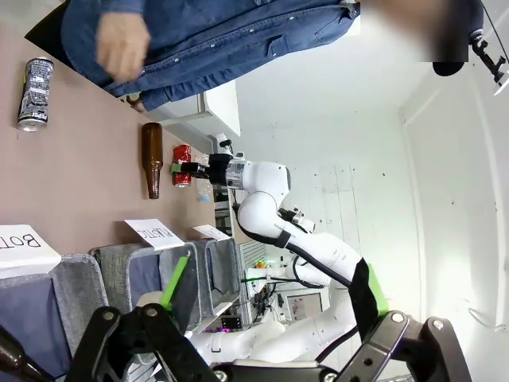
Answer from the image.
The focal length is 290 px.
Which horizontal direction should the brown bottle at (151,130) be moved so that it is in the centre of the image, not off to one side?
right

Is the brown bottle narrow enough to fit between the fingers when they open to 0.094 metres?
yes

